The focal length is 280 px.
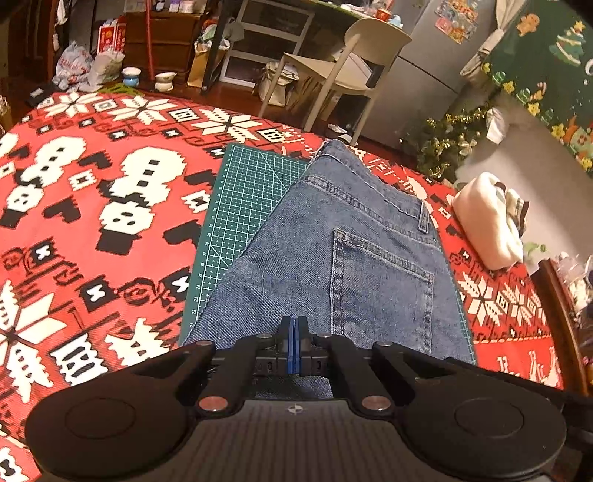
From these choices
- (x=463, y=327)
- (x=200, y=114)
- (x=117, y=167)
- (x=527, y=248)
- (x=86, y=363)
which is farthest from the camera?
(x=527, y=248)

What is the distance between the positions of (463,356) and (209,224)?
0.897 feet

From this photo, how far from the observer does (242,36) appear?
1.29 meters

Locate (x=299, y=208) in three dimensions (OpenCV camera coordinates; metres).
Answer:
(0.003, -0.043, 0.235)

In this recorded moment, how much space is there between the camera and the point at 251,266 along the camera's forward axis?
0.20m

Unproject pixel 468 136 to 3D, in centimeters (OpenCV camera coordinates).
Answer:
(98.9, -69.8, 124.3)

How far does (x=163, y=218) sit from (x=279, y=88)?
1602 millimetres

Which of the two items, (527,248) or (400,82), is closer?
(527,248)

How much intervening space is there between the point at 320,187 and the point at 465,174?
1.58 metres

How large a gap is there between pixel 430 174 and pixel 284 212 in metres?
1.53

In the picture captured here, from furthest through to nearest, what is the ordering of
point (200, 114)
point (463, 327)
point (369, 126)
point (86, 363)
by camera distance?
point (369, 126) > point (200, 114) > point (463, 327) > point (86, 363)

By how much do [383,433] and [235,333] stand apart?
0.14m

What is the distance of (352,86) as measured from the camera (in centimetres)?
98.4

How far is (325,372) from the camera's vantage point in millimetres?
104

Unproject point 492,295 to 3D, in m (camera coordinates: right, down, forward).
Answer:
(0.298, 0.056, 0.337)

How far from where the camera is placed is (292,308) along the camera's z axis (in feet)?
0.64

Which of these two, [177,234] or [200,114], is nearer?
[177,234]

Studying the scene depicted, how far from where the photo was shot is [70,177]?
20.2cm

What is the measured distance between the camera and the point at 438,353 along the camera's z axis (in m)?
0.22

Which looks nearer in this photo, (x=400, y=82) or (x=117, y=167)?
(x=117, y=167)

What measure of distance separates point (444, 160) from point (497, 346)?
4.805ft

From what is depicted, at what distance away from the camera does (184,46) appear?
1166 millimetres

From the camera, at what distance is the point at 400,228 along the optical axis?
0.928 ft
